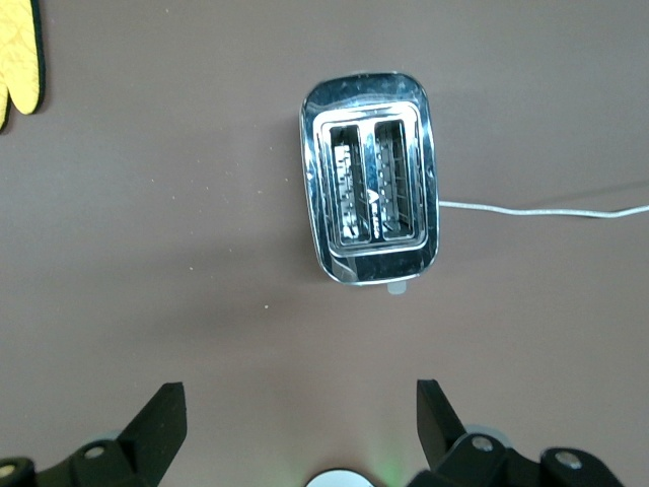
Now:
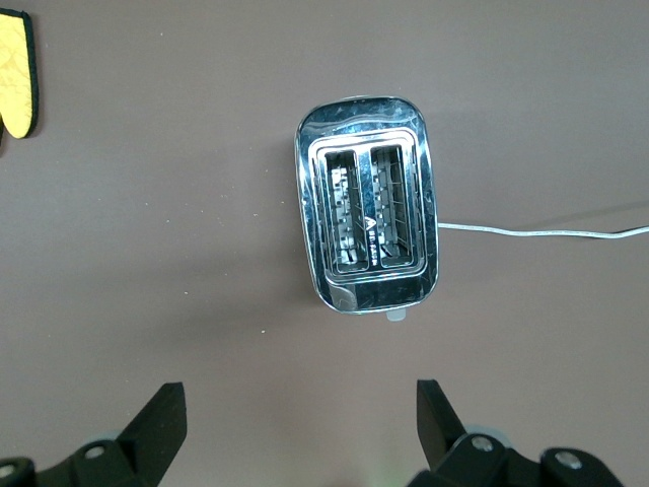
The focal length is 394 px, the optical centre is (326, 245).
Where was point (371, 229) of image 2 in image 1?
[374, 202]
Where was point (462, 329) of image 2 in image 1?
[461, 305]
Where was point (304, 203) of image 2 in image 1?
[309, 176]
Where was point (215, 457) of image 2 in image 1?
[220, 427]
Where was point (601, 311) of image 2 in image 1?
[597, 289]
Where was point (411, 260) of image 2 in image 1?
[412, 233]
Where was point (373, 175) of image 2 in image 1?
[376, 151]
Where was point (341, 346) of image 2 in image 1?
[342, 321]
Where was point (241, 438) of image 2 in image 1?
[245, 410]
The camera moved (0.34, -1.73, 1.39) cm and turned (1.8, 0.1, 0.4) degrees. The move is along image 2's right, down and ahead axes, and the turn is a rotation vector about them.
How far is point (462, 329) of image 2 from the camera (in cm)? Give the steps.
Match in image 1: (461, 305)
Lens distortion: small
Corrected for the turn = (461, 305) rotated by (-1.8, -0.1, -0.4) degrees = (461, 317)
Shift in y = 317 - 329 = -12 px
Pixels from centre = 317 - 245 = 72 px
Depth = (focal length × move down - pixels from centre × move ahead) / shift = (394 × (-1.73) - 72 × 1.39) / (-12) = (-681.62 - 100.08) / (-12) = -781.7 / (-12) = 65.1 cm
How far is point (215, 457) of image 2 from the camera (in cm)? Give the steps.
Match in image 1: (220, 427)
Lens distortion: small
Corrected for the turn = (220, 427) rotated by (-1.8, -0.1, -0.4) degrees = (219, 443)
Shift in y = 443 - 457 = -14 px
Pixels from centre = 443 - 245 = 198 px
Depth = (focal length × move down - pixels from centre × move ahead) / shift = (394 × (-1.73) - 198 × 1.39) / (-14) = (-681.62 - 275.22) / (-14) = -956.84 / (-14) = 68.3 cm
